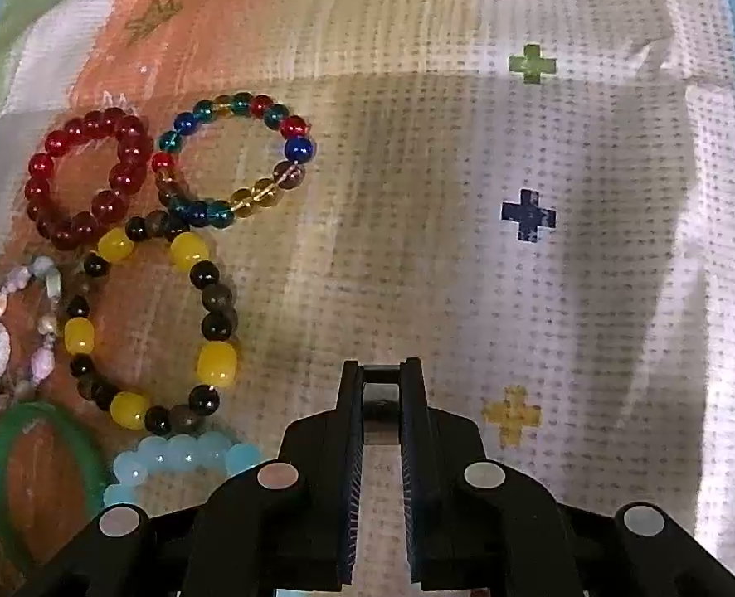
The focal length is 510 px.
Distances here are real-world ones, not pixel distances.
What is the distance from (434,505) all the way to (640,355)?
0.273ft

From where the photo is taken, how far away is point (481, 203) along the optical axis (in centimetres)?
14.5

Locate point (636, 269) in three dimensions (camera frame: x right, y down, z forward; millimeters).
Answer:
(74, -7, 127)

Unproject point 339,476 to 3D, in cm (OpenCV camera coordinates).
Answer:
(-0.4, 2.8, 7.6)

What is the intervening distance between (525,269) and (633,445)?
5.7cm

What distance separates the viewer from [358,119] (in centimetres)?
16.6

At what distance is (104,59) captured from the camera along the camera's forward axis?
221mm

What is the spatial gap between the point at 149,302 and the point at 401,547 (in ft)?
0.373

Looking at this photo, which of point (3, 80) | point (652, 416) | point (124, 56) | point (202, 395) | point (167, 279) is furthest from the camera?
point (3, 80)

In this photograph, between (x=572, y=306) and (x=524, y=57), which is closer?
(x=572, y=306)

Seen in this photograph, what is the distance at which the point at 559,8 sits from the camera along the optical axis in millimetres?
157

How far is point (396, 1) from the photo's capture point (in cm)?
17.7

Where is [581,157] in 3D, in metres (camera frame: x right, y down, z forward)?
(0.065, -0.042, 0.140)

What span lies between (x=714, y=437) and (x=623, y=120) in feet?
0.327

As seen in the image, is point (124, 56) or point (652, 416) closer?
point (652, 416)

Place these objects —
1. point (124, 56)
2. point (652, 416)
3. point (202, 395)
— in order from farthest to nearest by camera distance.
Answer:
point (124, 56) → point (202, 395) → point (652, 416)

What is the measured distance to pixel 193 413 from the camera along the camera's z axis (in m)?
0.147

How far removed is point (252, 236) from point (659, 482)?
5.59 inches

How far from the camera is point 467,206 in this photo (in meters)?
0.146

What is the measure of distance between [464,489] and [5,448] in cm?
19.0

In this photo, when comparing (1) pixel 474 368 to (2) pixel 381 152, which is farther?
(2) pixel 381 152

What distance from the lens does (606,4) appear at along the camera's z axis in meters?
0.152

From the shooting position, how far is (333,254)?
0.154 m
